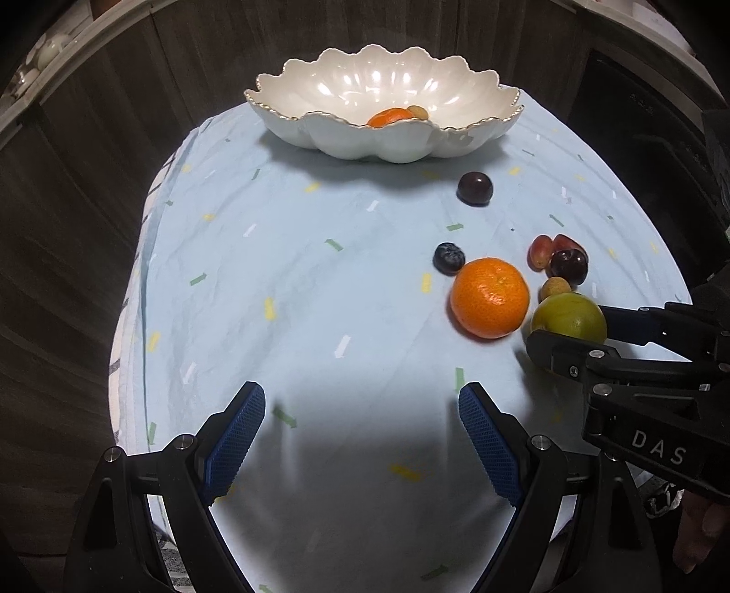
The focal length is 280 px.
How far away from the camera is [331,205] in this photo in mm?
203

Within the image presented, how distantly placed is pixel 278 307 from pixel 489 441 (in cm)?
13.4

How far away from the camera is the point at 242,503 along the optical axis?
0.375ft

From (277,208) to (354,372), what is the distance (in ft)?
0.460

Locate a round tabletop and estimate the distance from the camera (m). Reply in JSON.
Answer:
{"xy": [320, 297], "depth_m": 0.167}

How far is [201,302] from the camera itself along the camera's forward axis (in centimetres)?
16.9

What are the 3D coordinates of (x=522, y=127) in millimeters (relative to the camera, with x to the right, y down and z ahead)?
(209, -237, 262)

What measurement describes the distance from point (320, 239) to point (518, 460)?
0.171m

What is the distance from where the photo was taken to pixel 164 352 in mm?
153

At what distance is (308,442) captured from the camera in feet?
0.430

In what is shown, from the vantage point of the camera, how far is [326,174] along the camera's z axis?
0.220 metres

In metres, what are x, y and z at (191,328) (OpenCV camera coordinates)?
(-0.111, 0.012, 0.160)

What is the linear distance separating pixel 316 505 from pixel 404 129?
225 mm

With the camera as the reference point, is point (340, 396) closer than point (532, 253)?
Yes

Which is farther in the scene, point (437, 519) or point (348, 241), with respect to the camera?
point (348, 241)

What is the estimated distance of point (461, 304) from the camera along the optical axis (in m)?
0.139

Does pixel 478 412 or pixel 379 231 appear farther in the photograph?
pixel 379 231

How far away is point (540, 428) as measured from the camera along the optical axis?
0.123 meters
